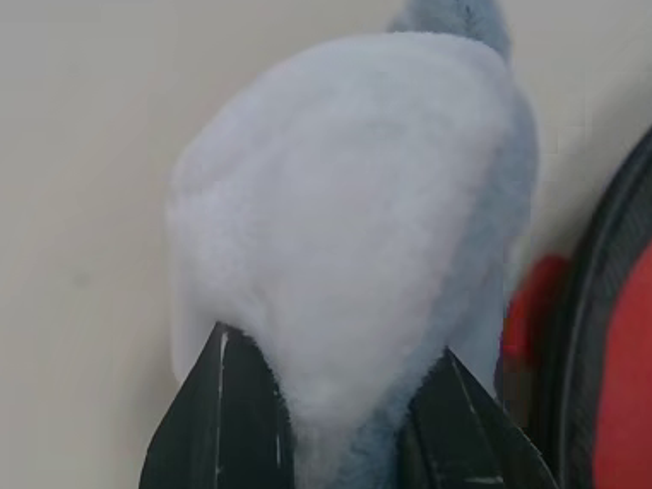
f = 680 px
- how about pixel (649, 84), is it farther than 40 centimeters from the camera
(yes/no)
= no
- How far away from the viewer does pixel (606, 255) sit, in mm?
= 134
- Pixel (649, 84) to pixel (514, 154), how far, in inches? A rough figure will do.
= 4
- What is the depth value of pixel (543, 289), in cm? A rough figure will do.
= 14
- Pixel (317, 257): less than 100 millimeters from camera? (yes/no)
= yes
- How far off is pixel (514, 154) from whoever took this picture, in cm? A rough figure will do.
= 8
